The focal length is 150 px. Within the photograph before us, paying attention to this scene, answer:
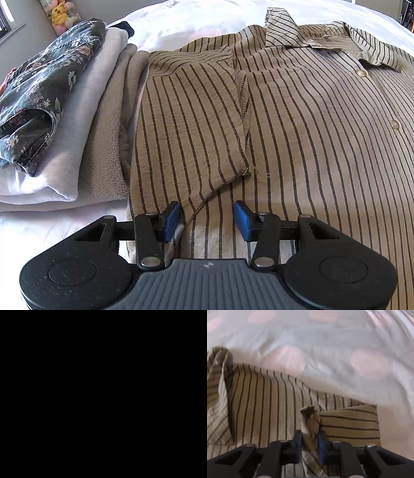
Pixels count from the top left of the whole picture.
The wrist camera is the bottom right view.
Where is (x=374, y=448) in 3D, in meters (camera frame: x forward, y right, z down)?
(0.086, 0.039, 0.033)

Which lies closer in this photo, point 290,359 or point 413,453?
point 413,453

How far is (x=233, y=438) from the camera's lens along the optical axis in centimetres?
19.0

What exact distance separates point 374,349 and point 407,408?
135 mm

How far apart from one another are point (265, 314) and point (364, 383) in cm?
29.3

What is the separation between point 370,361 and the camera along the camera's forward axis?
27.2 cm

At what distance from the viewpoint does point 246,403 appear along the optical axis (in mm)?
216

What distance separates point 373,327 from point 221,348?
0.340 meters

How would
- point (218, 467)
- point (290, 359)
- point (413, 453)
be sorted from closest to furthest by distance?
1. point (218, 467)
2. point (413, 453)
3. point (290, 359)

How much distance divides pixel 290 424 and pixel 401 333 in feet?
1.144

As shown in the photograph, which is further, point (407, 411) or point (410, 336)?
point (410, 336)

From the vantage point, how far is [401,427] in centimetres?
20.8

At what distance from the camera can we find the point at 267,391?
229mm

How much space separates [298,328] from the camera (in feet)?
1.044

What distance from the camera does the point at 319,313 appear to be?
35.2 centimetres

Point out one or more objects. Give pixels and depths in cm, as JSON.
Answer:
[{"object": "bed", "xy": [324, 329], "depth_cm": 31.8}, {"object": "striped shirt", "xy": [263, 398], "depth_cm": 22.4}]

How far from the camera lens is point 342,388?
0.240m

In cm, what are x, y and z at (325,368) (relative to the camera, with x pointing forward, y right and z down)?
(26.0, 2.5, -4.3)
